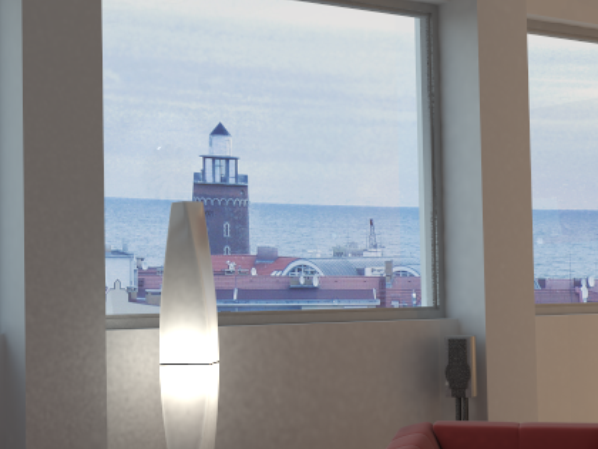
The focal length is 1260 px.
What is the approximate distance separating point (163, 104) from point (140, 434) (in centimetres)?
161

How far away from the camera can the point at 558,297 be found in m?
7.95

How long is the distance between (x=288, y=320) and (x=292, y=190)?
2.24ft

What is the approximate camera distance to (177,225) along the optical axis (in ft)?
18.5

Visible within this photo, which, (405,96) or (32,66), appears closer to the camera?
(32,66)

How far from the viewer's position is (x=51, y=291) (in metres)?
5.41

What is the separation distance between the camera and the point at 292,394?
646cm

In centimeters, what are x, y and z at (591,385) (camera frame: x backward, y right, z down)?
(-789, 177, 98)

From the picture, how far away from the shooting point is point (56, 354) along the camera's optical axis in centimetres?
541

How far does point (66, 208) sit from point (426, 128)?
2.59m

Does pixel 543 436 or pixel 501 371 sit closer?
pixel 543 436

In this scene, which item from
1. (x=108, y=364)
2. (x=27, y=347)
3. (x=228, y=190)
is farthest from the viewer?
(x=228, y=190)

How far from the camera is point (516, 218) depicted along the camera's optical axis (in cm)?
726

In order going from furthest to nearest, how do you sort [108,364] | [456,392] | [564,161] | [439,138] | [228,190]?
[564,161], [439,138], [456,392], [228,190], [108,364]

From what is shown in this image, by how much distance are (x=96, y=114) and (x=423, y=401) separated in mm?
2583

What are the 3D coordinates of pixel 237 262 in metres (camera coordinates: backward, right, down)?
(-6.44, -0.32, 0.20)

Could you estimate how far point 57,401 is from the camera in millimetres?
5398

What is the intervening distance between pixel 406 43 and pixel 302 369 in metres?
2.01

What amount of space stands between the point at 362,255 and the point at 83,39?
2155 millimetres

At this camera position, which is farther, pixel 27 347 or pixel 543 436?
pixel 543 436

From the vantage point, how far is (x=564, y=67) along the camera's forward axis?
319 inches

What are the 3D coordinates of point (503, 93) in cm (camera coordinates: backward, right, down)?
(-725, 114, -74)

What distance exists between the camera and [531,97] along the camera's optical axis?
25.9 feet
